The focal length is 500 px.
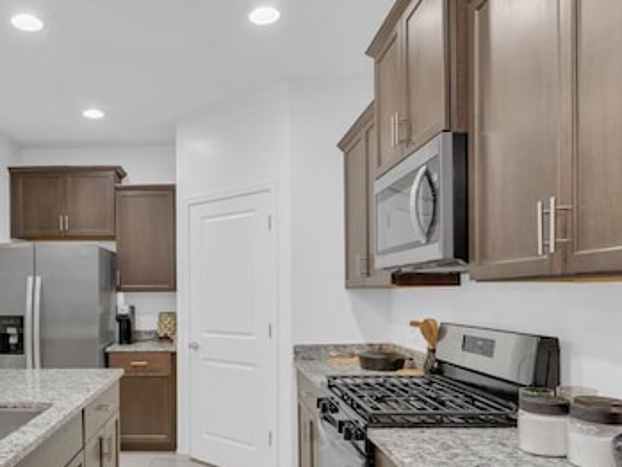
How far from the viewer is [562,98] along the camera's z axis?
1.32 m

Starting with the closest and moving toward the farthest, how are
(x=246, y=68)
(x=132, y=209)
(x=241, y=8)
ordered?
(x=241, y=8) < (x=246, y=68) < (x=132, y=209)

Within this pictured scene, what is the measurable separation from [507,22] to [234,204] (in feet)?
7.86

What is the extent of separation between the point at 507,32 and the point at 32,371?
252cm

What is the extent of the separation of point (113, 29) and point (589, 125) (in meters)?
2.37

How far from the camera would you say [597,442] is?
1.27 m

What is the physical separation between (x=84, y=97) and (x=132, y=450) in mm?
2796

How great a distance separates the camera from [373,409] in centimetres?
175

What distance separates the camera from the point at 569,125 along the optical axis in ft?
4.23

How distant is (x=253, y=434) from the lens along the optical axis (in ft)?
11.2

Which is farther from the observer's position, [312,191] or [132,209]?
[132,209]

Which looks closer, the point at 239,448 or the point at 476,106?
the point at 476,106

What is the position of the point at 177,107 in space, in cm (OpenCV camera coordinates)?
(-105, -96, 387)

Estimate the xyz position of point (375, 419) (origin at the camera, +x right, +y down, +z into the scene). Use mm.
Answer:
(193, 594, 1613)

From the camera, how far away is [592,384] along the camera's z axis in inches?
65.3

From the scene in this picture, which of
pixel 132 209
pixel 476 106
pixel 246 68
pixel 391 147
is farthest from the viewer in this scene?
pixel 132 209

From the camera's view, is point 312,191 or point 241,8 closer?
point 241,8

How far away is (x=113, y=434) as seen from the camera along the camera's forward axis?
8.06ft

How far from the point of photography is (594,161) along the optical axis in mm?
1221

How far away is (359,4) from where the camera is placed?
9.06 ft

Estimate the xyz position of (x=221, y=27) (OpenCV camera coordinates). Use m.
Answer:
(-0.50, -1.10, 2.81)

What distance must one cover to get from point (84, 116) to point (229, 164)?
1297mm

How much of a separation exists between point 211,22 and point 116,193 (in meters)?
2.10
